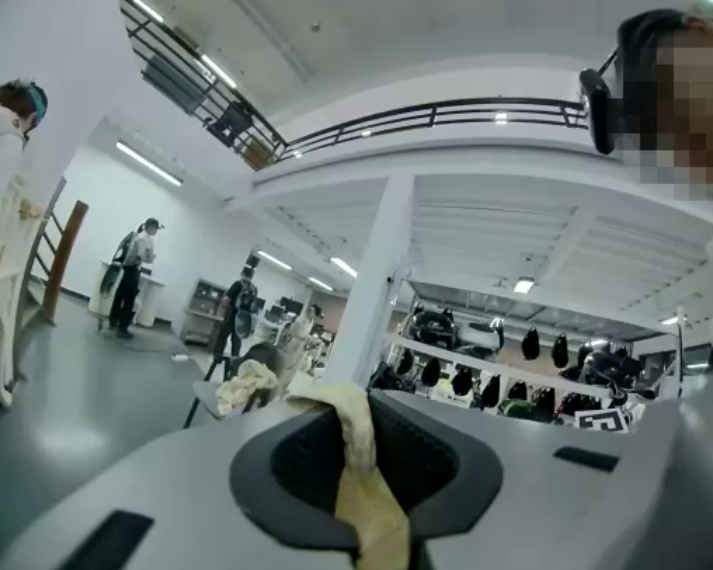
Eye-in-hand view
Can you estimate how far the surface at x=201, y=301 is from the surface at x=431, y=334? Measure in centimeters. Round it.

Approx. 415 centimetres.

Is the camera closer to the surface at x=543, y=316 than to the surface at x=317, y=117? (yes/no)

Yes.

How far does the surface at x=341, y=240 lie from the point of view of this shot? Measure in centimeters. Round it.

Approx. 404 centimetres.

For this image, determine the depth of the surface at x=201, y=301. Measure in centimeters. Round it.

Approx. 356 centimetres.

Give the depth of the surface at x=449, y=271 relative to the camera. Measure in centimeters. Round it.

Approx. 364 centimetres.

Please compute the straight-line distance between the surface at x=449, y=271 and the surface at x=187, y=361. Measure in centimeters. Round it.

Approx. 428 centimetres.

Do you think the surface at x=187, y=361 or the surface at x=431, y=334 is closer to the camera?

The surface at x=431, y=334.

